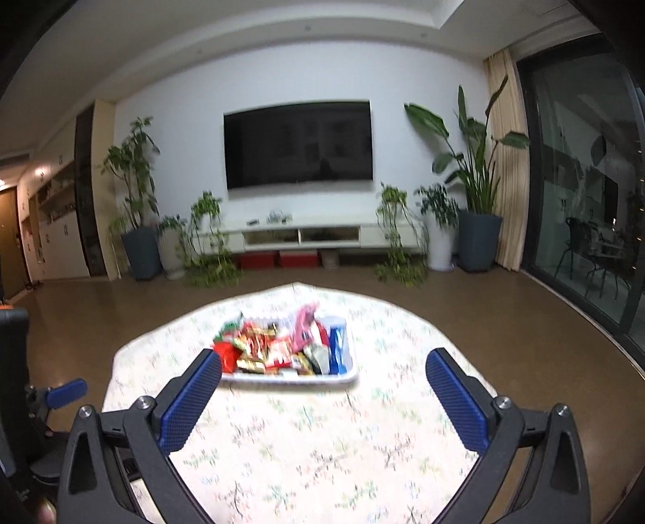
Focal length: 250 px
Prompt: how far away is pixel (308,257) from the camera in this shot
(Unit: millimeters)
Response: About 2254 mm.

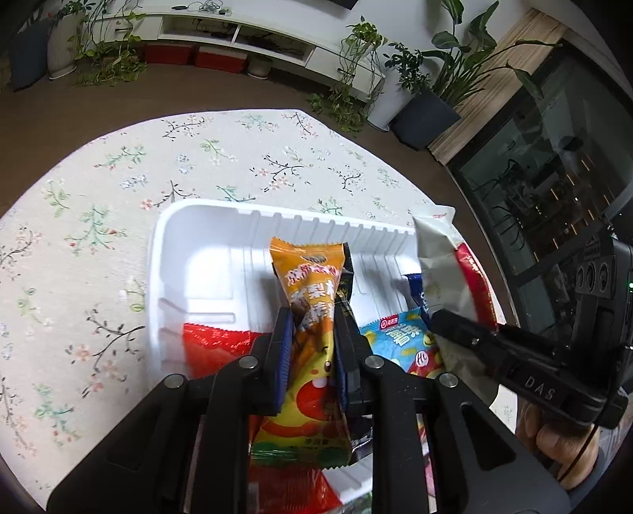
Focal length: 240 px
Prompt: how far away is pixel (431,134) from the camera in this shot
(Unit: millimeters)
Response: About 1799 mm.

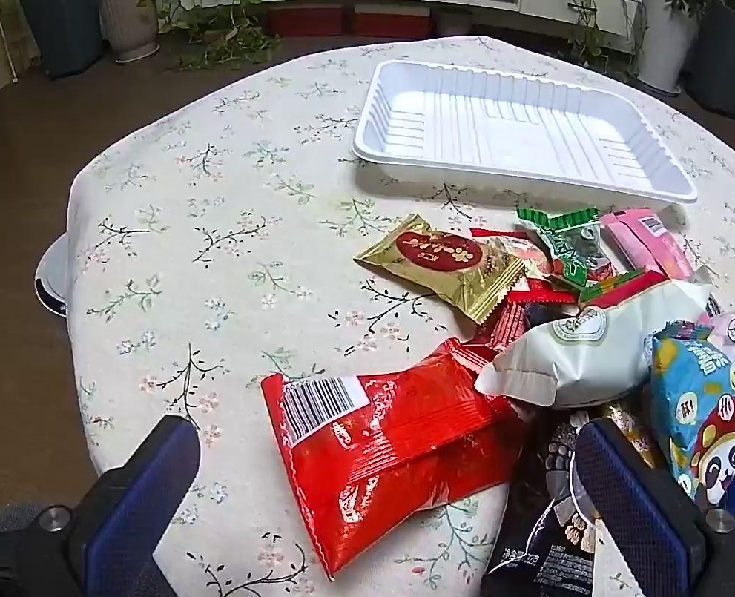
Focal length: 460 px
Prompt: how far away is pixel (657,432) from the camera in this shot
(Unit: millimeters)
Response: About 181 mm.

